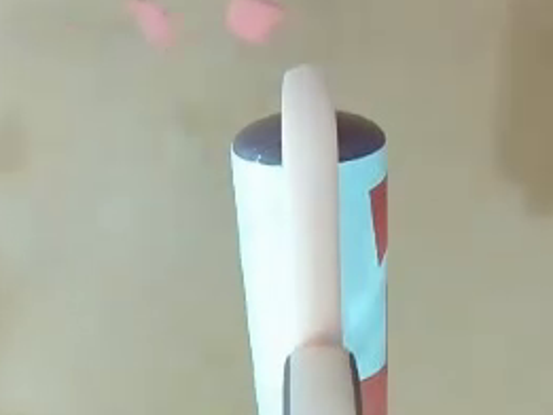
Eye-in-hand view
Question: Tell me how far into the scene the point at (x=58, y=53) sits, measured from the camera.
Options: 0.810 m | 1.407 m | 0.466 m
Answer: 0.466 m

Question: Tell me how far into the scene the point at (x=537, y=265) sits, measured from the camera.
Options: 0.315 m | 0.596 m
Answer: 0.315 m

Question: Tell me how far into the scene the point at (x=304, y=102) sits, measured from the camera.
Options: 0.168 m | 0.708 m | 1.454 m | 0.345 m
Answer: 0.168 m

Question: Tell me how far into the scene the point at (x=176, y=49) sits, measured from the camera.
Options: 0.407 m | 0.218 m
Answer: 0.407 m

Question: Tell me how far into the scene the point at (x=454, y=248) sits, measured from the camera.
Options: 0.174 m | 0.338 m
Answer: 0.338 m

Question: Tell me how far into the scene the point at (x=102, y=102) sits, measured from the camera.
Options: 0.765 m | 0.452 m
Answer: 0.452 m

